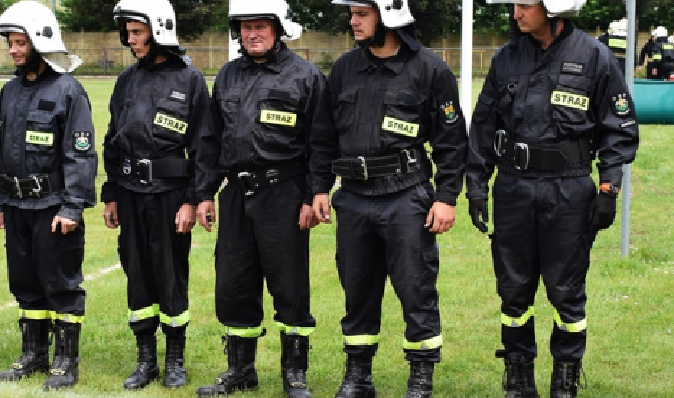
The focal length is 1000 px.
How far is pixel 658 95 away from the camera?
18.4 m

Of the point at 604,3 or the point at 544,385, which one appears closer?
the point at 544,385

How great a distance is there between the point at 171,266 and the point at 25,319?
1.01m

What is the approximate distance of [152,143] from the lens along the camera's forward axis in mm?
5875

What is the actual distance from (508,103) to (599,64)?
501 mm

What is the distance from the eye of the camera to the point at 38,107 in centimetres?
602

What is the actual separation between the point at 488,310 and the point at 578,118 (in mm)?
2901

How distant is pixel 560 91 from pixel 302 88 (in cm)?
143

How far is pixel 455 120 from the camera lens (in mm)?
5336

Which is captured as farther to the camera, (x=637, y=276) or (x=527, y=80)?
(x=637, y=276)

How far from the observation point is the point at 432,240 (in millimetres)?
5393

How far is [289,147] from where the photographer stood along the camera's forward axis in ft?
18.4

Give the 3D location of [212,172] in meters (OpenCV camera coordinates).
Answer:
(-0.72, -0.15, 5.81)

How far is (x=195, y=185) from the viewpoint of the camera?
5.84 m

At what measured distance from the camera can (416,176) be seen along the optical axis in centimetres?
532

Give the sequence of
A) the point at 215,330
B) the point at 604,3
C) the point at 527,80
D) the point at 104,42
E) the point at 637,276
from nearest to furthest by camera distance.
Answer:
the point at 527,80 → the point at 215,330 → the point at 637,276 → the point at 604,3 → the point at 104,42

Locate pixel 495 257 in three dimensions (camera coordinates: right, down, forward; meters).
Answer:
(0.85, 0.31, 5.35)

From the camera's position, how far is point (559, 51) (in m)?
5.15

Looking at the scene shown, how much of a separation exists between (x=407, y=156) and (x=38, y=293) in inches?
99.4

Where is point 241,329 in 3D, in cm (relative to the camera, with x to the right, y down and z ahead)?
(-56, 76, 587)

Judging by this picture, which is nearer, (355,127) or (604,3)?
(355,127)

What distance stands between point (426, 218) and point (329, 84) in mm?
932

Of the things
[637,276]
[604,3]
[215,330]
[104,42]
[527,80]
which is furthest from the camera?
[104,42]
